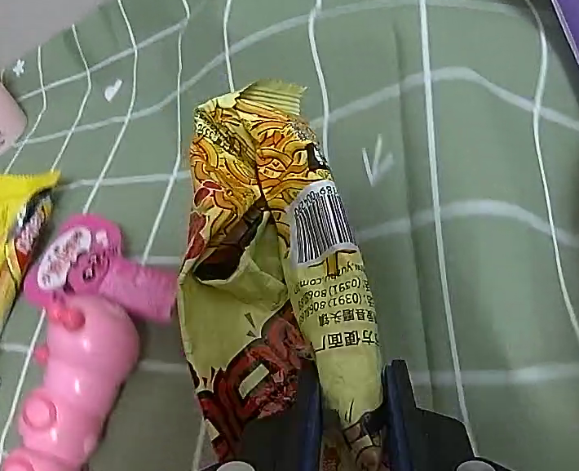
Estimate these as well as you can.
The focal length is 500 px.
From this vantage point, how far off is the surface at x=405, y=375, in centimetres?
10.6 centimetres

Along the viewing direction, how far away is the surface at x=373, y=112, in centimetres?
17.5 centimetres

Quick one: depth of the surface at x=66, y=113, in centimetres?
32.1 centimetres

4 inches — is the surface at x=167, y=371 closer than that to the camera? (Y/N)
N

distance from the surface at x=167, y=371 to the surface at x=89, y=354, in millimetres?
31 millimetres

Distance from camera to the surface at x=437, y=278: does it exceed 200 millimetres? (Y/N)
N

